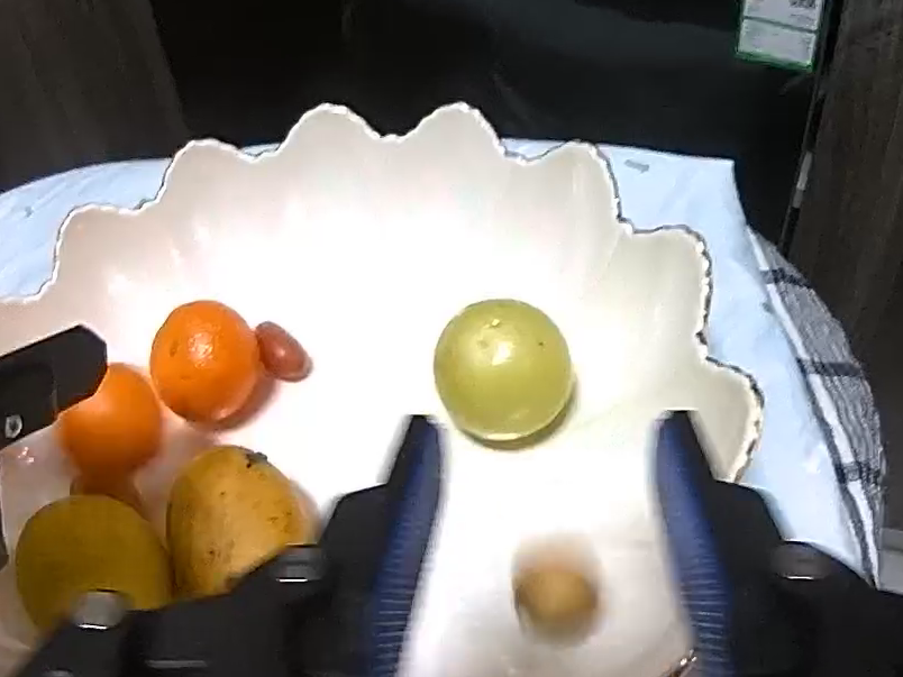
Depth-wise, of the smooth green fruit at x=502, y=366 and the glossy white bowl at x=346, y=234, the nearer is the smooth green fruit.
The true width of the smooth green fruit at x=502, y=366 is 45 millimeters.
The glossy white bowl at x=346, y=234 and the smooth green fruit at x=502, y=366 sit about 113 millimeters from each other.
